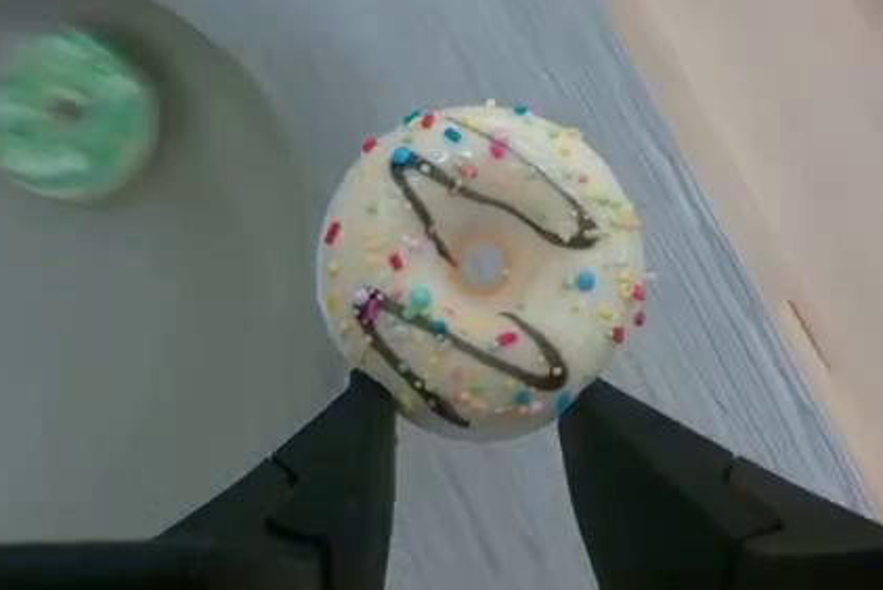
Input: Would the round grey plate at (x=30, y=362) get closer to the centre if the camera's view shifted right?
Options: no | yes
Output: no
Input: Which way would you flick the tiny donut at (x=483, y=244), left or right from the camera's view, to widen its gap to the green donut at (x=68, y=110)?
Options: left | right
Output: right
Input: Turning the picture 90 degrees clockwise into portrait, which half would hold the round grey plate at (x=30, y=362), the top or bottom?
Options: top | bottom
Output: top
Input: If a photographer sorted just the green donut at (x=68, y=110) and the tiny donut at (x=483, y=244) into near and far layers, would the tiny donut at (x=483, y=244) go in the foreground or the background?
Options: the background | the foreground
Output: the foreground
Input: Shifting my gaze from the tiny donut at (x=483, y=244) to the green donut at (x=68, y=110) in this shot, do my eyes move left or right?
Options: left | right
Output: left
